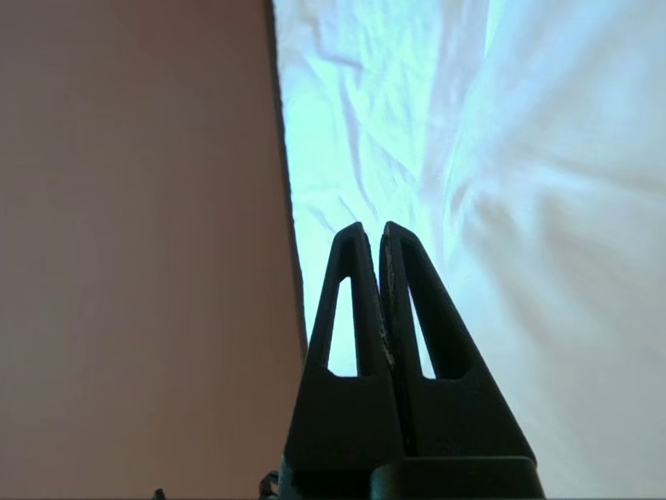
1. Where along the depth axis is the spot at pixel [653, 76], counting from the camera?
41.7 cm
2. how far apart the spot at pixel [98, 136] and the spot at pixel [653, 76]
140.0 cm
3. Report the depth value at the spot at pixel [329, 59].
73.9 cm
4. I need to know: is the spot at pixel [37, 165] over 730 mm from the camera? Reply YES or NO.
YES
